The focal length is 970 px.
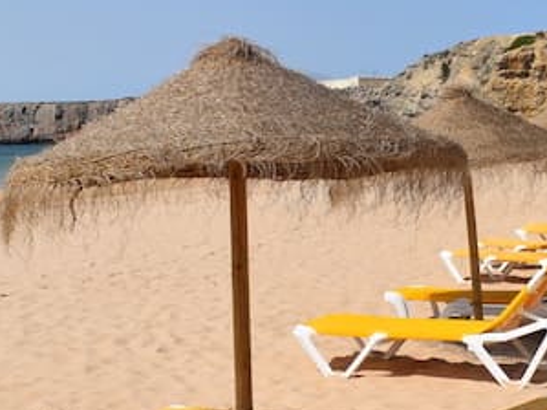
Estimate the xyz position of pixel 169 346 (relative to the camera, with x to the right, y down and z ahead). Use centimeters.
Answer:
(-73, 101, 704)

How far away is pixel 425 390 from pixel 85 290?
4.66 meters

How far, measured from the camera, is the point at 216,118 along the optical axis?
355 centimetres

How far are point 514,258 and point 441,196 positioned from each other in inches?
174

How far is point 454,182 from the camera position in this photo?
4409mm

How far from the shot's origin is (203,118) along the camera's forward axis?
3.56 meters

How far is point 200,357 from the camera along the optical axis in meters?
6.67

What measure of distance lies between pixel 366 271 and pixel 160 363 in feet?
13.0

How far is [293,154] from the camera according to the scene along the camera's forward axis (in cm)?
335

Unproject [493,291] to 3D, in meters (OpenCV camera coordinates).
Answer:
(1.64, 0.65, 7.06)

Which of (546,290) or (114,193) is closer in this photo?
(114,193)

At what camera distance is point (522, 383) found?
17.9 feet

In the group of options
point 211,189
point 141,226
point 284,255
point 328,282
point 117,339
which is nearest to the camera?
point 211,189

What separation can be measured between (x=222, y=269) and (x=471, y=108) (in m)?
4.17

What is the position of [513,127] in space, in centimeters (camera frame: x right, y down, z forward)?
(180, -59, 713)

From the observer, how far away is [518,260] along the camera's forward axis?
864 cm

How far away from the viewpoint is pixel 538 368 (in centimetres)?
588

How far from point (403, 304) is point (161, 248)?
624 centimetres

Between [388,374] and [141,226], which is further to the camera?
[141,226]

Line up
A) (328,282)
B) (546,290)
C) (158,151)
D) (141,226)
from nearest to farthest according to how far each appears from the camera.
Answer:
1. (158,151)
2. (546,290)
3. (328,282)
4. (141,226)

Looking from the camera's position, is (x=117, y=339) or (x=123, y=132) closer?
(x=123, y=132)

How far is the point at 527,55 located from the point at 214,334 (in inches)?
2419

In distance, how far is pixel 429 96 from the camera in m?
72.6
